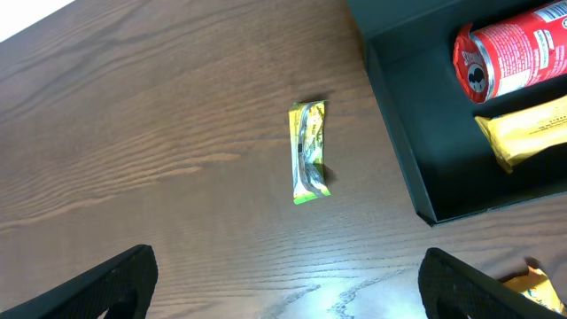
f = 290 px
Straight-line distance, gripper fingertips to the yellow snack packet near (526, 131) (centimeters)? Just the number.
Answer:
29.3
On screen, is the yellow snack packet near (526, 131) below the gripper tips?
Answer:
no
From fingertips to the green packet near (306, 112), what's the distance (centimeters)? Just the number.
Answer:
25.1
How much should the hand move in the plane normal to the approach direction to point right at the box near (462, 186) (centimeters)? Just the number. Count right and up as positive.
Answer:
[19.0, -8.9]
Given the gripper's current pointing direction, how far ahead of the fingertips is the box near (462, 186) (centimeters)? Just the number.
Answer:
19.4
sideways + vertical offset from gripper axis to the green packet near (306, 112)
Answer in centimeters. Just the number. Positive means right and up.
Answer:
[2.3, -2.4]
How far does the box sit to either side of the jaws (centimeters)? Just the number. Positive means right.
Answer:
19.0
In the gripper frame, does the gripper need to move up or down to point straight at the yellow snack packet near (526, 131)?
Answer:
down
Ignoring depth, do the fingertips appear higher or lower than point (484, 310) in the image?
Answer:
higher
